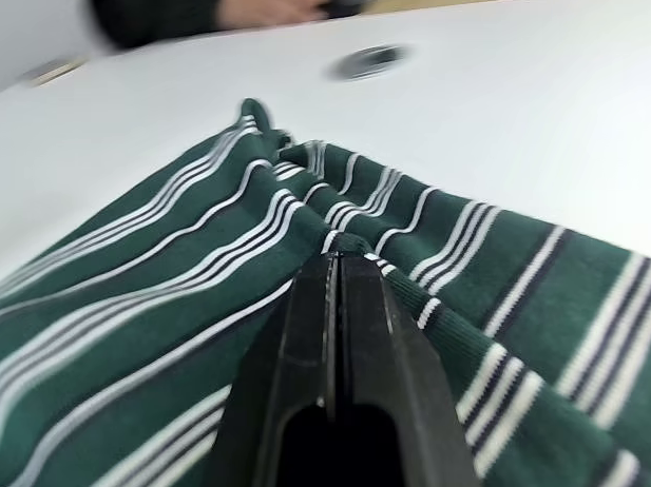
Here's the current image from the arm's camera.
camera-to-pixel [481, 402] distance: 3 inches
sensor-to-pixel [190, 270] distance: 5 inches
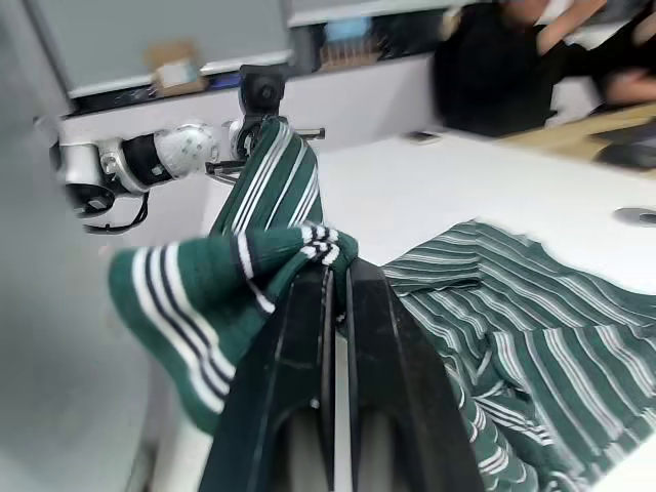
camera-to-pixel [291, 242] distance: 3 inches
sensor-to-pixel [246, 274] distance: 3 inches
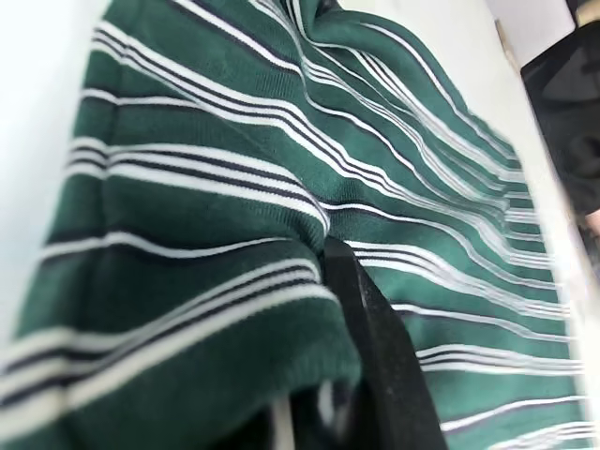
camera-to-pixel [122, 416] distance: 2 inches
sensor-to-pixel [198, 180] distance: 3 inches
